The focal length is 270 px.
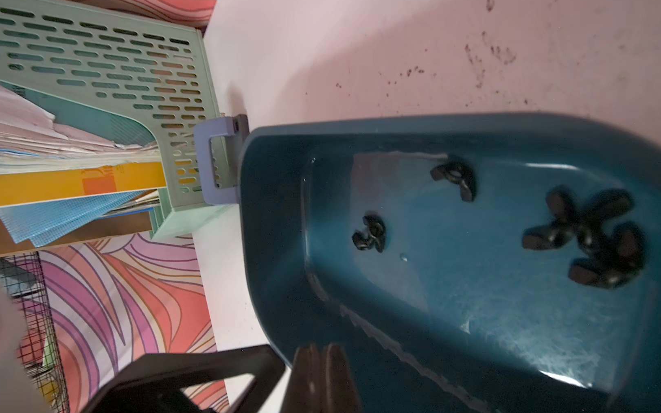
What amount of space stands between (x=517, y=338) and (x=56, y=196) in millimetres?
450

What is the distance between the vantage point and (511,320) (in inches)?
5.76

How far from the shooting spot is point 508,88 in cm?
13.3

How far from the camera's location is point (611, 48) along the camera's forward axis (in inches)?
4.17

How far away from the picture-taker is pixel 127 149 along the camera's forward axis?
1.110 feet

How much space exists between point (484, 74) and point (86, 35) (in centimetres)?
44.9

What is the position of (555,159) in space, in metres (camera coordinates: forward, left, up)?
(0.120, -0.098, 0.019)

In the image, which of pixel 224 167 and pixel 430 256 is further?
pixel 224 167

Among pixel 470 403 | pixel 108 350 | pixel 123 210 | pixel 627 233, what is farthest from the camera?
pixel 108 350

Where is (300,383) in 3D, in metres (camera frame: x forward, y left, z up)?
(0.075, 0.008, -0.045)

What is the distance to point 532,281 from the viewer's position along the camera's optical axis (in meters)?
0.136

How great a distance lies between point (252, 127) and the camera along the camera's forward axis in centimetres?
34.4

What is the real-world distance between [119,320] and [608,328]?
79.7cm

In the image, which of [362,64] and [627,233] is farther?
[362,64]

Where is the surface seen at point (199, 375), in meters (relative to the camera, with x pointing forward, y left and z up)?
(0.137, 0.066, -0.080)

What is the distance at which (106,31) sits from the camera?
13.62 inches

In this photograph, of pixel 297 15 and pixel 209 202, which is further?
pixel 209 202

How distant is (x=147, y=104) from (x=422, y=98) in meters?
0.361

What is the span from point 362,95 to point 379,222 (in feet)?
0.289

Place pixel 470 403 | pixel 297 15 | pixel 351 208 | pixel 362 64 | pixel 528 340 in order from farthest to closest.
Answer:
pixel 297 15 > pixel 351 208 > pixel 362 64 > pixel 470 403 > pixel 528 340

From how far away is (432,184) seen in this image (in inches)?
6.62

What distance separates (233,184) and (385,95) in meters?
0.253

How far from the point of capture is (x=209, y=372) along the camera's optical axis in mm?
137
